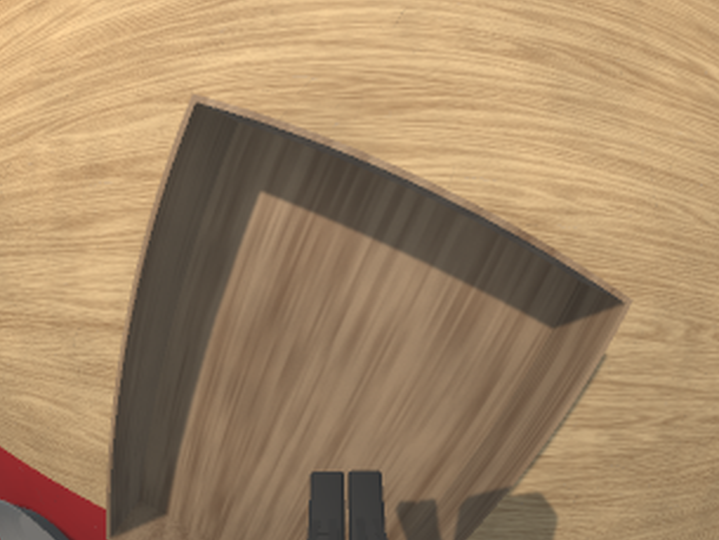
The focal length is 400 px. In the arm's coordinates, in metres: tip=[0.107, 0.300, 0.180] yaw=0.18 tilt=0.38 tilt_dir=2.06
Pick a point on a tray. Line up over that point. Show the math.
Tray: pixel (328, 359)
Going straight down, the gripper lands at: (366, 363)
Error right in the picture: about -0.018 m
Error up in the picture: about 0.001 m
Picture right, in the arm's axes = (cos(yaw), sin(yaw)) = (cos(0.18), sin(0.18)) = (0.984, 0.179)
Picture up, in the arm's axes = (-sin(yaw), cos(yaw)) = (-0.179, 0.984)
Move = error right * picture right + error up * picture up = -0.018 * (0.984, 0.179) + 0.001 * (-0.179, 0.984) = (-0.018, -0.002) m
New position = tip + move = (0.107, 0.300) + (-0.018, -0.002) = (0.089, 0.298) m
Length of the move = sqrt((-0.018)^2 + (-0.002)^2) = 0.018 m
Lined up to begin with (within 0.02 m)? 0.018 < 0.02, so yes
